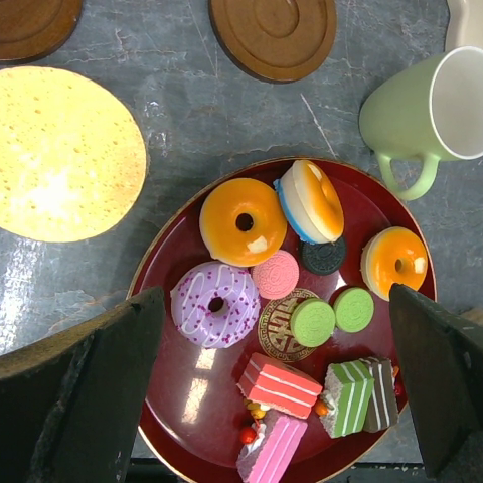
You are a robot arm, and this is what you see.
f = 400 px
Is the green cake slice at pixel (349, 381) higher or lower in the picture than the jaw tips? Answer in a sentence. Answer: In the picture, the green cake slice at pixel (349, 381) appears lower than the jaw tips.
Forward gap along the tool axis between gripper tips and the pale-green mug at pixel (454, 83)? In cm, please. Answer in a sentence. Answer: The approach-axis offset between the TCP and the pale-green mug at pixel (454, 83) is 22.9 centimetres.
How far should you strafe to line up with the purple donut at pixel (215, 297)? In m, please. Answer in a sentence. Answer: The lateral shift required before the jaws line up with the purple donut at pixel (215, 297) is 0.050 metres left.
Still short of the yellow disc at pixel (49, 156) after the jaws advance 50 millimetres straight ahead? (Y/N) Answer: Y
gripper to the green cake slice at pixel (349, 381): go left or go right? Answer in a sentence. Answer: To center on the green cake slice at pixel (349, 381), the arm must translate right.
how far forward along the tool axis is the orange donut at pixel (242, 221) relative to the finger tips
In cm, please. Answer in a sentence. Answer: Only counting the approach direction, the orange donut at pixel (242, 221) is forward of the fingertip plane by 13.2 centimetres.
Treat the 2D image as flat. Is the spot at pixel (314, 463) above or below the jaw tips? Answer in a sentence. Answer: In the 2D image, the spot at pixel (314, 463) is below the jaw tips.
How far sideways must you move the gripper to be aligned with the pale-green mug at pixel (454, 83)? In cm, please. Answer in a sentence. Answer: Measured left/right from the fingertips, the pale-green mug at pixel (454, 83) sits 14.7 centimetres right.
